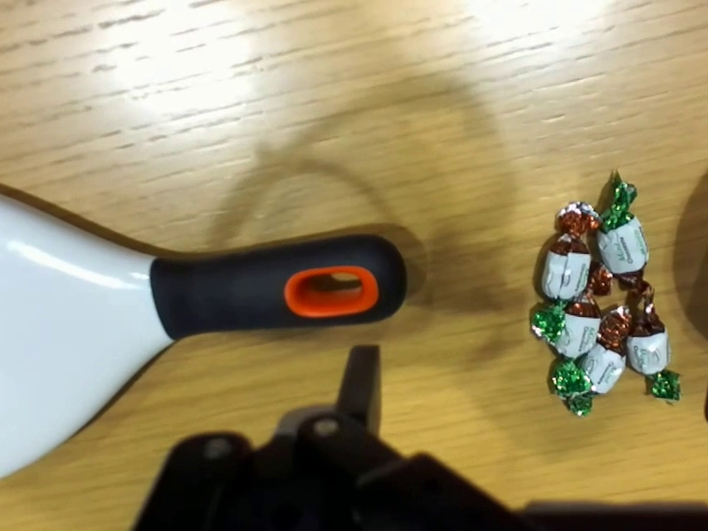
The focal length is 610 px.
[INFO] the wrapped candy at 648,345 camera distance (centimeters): 28.8
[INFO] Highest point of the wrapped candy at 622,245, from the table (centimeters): 1.9
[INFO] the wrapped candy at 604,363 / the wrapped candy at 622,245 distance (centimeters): 5.9
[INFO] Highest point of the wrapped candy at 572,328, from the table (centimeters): 1.6
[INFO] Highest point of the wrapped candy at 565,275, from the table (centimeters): 1.6
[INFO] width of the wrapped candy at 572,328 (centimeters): 2.9
